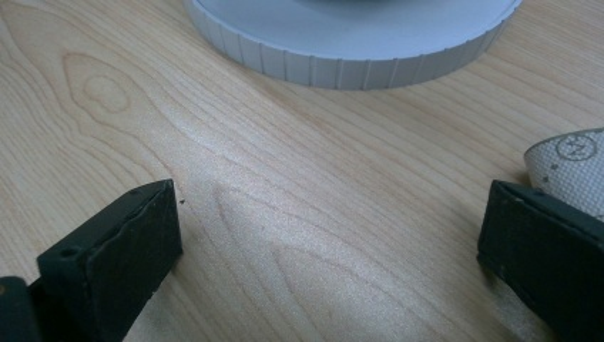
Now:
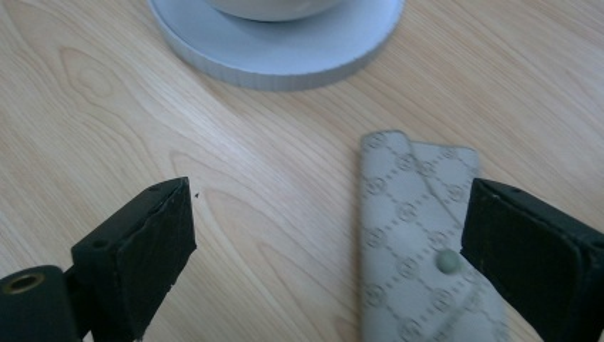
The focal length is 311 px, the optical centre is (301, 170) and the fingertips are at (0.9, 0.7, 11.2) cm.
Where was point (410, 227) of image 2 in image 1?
out of view
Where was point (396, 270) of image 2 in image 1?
out of view
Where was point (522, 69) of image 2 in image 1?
out of view
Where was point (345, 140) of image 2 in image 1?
[485, 153]
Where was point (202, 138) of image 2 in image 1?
[261, 163]
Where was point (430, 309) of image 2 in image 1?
out of view
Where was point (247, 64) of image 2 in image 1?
[324, 50]
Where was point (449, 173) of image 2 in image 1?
out of view
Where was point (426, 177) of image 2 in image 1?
out of view
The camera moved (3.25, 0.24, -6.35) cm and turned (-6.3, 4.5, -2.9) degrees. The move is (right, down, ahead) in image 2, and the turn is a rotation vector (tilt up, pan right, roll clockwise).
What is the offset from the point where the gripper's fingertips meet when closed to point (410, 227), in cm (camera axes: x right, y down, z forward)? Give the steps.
Same point in image 1: out of view, so can't triangulate
Depth by eye ≈ 13.5 cm
Right of the camera = (x - centre x) · depth / focal length = (410 - 301) · 13.5 / 311 = 4.7 cm
Down from the camera = (y - centre y) · depth / focal length = (227 - 170) · 13.5 / 311 = 2.5 cm
Offset = (right, down, depth) - fingertips = (4.7, 2.5, 13.5) - (0.9, 0.7, 11.2) = (3.8, 1.8, 2.3) cm
Between the fingers? no
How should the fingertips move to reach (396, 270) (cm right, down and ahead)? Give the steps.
Same point in image 1: out of view, so can't triangulate
Depth by eye ≈ 12.9 cm
Right of the camera = (x - centre x) · depth / focal length = (396 - 301) · 12.9 / 311 = 3.9 cm
Down from the camera = (y - centre y) · depth / focal length = (270 - 170) · 12.9 / 311 = 4.1 cm
Offset = (right, down, depth) - fingertips = (3.9, 4.1, 12.9) - (0.9, 0.7, 11.2) = (3.0, 3.4, 1.7) cm
Between the fingers? no
